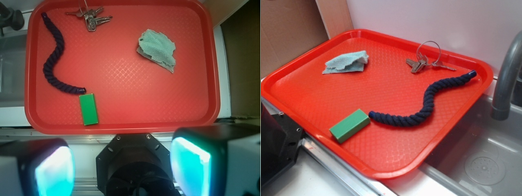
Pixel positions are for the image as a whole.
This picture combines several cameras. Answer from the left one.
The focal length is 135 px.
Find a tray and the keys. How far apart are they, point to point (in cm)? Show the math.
Tray: pixel (195, 118), depth ≈ 28.7 cm
Keys: pixel (90, 18), depth ≈ 28.3 cm
Difference across the image ≈ 31.3 cm
Depth difference = 28.7 - 28.3 = 0.4 cm
Distance = √(difference across the image² + depth difference²) = √(31.3² + 0.4²) = 31.3 cm
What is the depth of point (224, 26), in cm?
29.2
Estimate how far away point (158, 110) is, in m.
0.285
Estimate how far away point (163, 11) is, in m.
0.297
